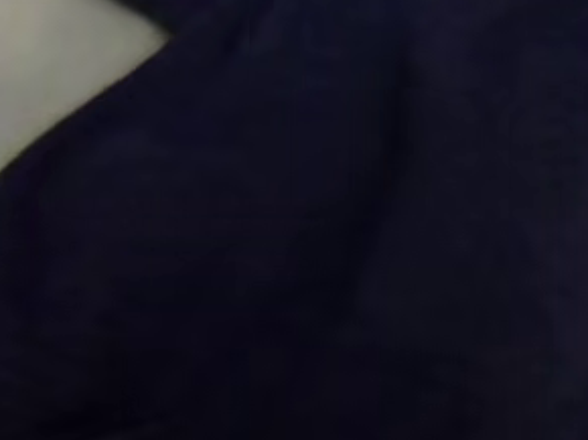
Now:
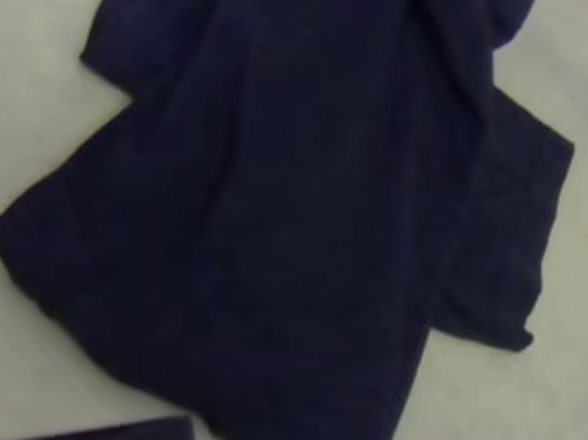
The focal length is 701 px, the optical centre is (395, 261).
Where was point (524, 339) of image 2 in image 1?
out of view
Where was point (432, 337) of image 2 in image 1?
out of view
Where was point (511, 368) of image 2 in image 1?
out of view
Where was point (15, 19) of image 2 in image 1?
out of view
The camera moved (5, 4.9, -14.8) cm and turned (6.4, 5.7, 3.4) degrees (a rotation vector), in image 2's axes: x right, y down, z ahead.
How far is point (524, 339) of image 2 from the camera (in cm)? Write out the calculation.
Same point in image 1: out of view, so can't triangulate
Depth: about 36.6 cm
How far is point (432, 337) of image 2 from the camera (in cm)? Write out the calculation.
Same point in image 1: out of view, so can't triangulate
Depth: about 34.1 cm
